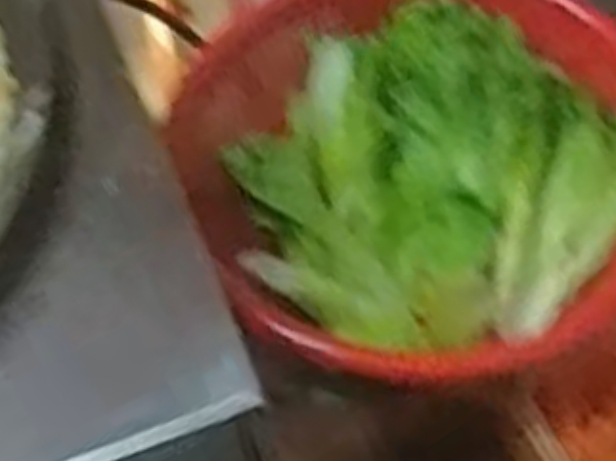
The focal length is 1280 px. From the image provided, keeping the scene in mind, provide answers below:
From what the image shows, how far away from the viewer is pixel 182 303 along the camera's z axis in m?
0.55

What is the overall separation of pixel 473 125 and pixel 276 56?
0.13 metres

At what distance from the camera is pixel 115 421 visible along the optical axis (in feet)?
1.72

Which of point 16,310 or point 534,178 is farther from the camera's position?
point 534,178

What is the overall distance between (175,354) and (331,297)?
0.18 meters

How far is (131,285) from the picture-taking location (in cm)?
55.5

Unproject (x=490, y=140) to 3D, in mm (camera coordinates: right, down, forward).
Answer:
(106, -52, 738)

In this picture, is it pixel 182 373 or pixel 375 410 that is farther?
pixel 375 410

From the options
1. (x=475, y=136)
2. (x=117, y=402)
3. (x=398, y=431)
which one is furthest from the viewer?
(x=475, y=136)

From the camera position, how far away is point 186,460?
62.8 cm

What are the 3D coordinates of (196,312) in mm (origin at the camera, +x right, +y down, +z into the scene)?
(-47, 35, 546)

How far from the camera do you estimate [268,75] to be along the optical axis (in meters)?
0.79

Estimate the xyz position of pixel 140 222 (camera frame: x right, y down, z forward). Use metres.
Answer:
(-0.073, -0.003, 0.567)

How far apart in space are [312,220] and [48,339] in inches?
9.65

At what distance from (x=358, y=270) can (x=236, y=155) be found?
99 mm

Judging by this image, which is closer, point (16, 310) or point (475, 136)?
point (16, 310)

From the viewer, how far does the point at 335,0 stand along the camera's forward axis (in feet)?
2.55

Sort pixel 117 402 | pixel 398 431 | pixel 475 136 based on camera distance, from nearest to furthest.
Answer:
1. pixel 117 402
2. pixel 398 431
3. pixel 475 136

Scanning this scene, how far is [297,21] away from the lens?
2.560 ft

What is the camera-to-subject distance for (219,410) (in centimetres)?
52.5

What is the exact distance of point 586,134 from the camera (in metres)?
0.74

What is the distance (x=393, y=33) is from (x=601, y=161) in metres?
0.15

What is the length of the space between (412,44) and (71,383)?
32.6cm
